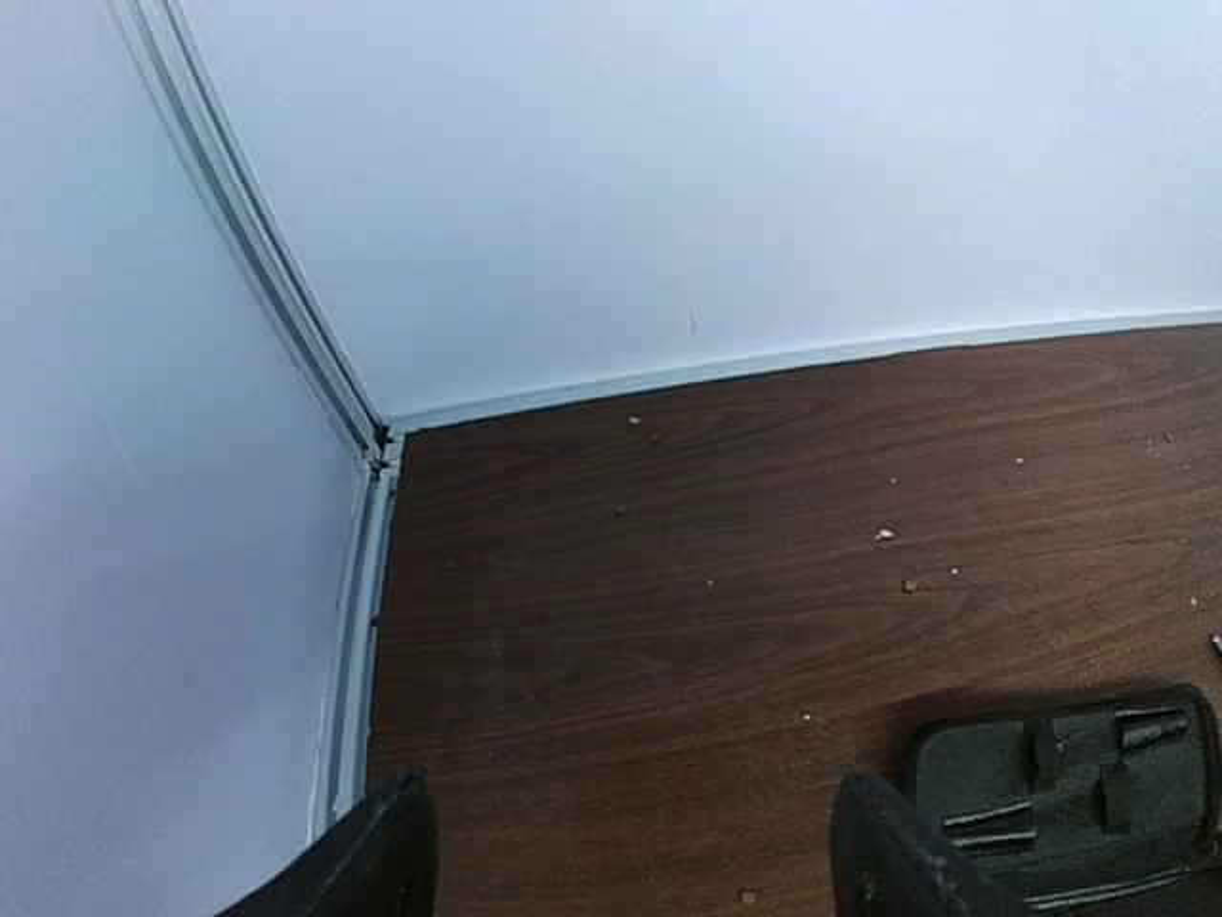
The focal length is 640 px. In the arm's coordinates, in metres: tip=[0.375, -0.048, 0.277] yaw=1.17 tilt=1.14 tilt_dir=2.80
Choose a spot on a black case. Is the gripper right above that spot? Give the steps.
Black case: at (1083, 807)
Going straight down, the gripper lands at: (697, 901)
Error right in the image: about 0.224 m
Error up in the image: about 0.015 m
Image right, in the arm's axes = (cos(yaw), sin(yaw)) = (cos(1.17), sin(1.17)) = (0.390, 0.921)
Image up, in the arm's axes = (-sin(yaw), cos(yaw)) = (-0.921, 0.390)
Move = error right * image right + error up * image up = 0.224 * (0.390, 0.921) + 0.015 * (-0.921, 0.390) = (0.074, 0.212) m
Goal = tip + move = (0.375, -0.048) + (0.074, 0.212) = (0.449, 0.164) m
Distance to move = sqrt(0.074^2 + 0.212^2) = 0.225 m
Lined up (within 0.02 m)? 0.225 >= 0.02, so no
